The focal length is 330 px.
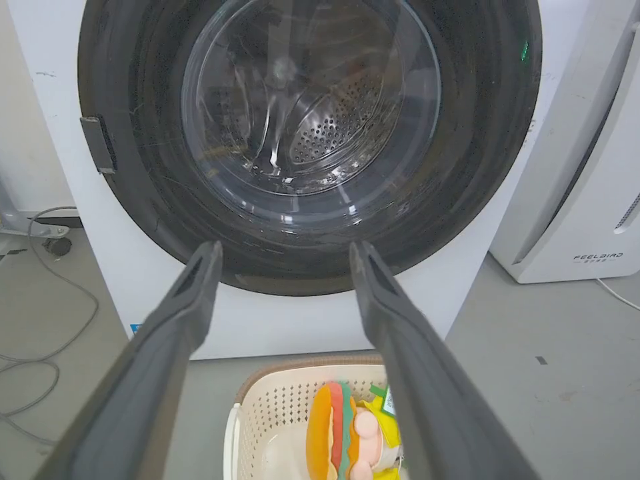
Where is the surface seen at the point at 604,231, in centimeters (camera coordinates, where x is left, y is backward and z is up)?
(-67.0, -80.0, 2.1)

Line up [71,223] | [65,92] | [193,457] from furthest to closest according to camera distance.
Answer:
[71,223]
[193,457]
[65,92]

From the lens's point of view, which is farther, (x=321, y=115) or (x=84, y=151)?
(x=321, y=115)

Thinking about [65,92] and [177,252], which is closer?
[65,92]

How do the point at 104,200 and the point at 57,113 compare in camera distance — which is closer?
the point at 57,113

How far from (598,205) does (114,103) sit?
934 mm

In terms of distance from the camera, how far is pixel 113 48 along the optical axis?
11.32 inches

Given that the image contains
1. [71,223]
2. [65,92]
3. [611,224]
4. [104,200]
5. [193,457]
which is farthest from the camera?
[71,223]

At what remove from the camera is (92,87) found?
300mm

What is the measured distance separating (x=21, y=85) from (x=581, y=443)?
142.7 centimetres

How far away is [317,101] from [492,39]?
0.663ft

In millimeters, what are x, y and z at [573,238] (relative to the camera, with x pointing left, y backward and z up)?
(-598, -806, 4)

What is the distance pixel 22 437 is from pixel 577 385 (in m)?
1.047

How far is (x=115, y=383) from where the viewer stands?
0.060 meters

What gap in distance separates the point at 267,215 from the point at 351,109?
0.618 feet

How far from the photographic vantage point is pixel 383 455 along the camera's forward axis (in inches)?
18.48

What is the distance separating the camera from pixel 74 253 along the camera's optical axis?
35.59 inches

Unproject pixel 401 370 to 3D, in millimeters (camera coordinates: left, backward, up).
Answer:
(-15, -63, -24)

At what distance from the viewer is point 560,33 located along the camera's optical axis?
0.368 metres

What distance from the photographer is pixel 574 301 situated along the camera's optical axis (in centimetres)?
87.3

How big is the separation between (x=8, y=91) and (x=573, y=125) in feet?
4.351

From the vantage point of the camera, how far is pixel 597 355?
2.429 ft

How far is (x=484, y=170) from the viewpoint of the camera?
413 millimetres
